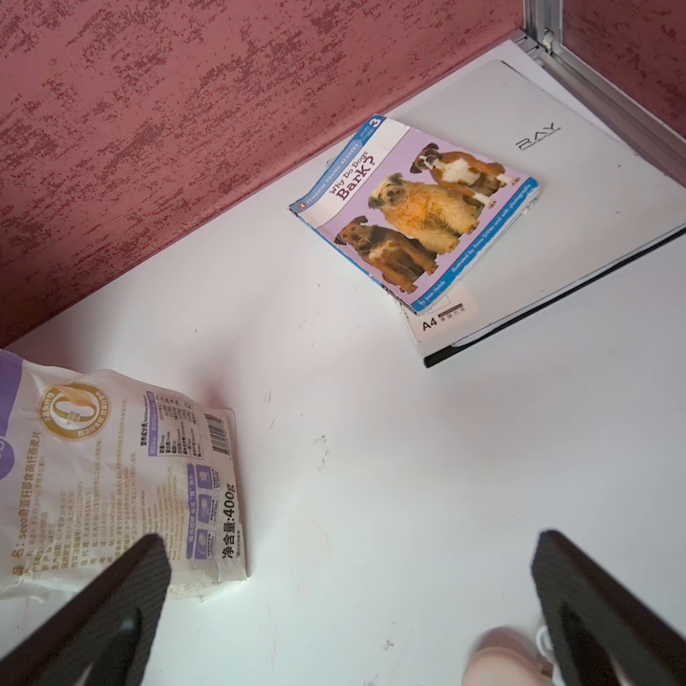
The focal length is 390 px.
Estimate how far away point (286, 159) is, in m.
0.584
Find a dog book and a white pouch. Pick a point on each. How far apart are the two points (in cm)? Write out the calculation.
Dog book: at (410, 203), depth ~ 38.9 cm
White pouch: at (67, 463), depth ~ 25.6 cm
Gap across the image ~ 32.3 cm
Depth gap = 38.9 - 25.6 = 13.3 cm
Distance = sqrt(gap across the image**2 + depth gap**2) = sqrt(32.3**2 + 13.3**2) = 34.9 cm
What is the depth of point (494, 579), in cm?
25.0
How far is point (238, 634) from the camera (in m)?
0.302
